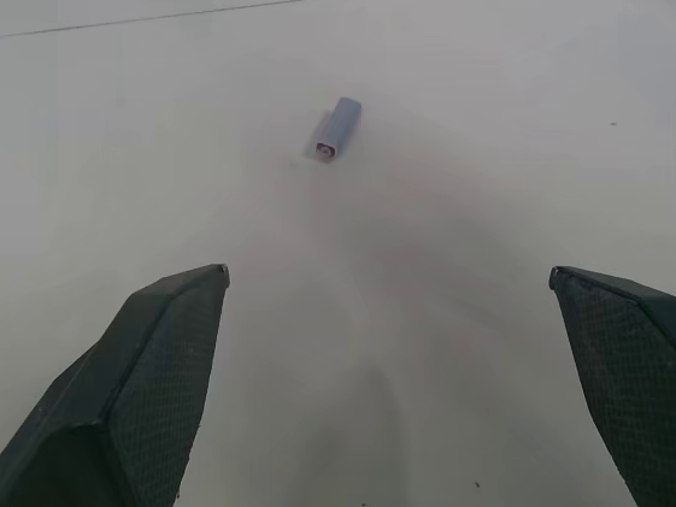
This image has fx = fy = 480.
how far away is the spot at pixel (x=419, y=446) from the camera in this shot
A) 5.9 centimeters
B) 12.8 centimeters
B
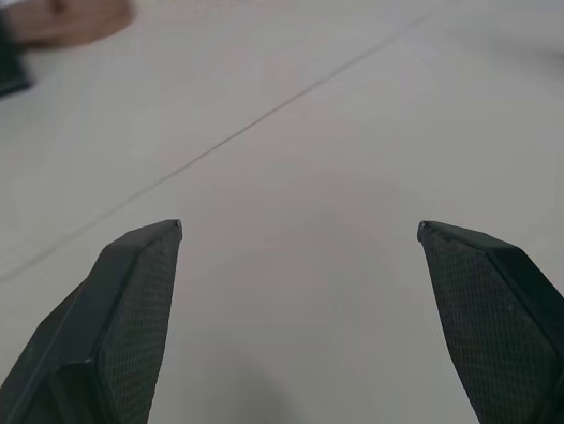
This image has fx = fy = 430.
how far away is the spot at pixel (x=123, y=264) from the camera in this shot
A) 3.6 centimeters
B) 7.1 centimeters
B
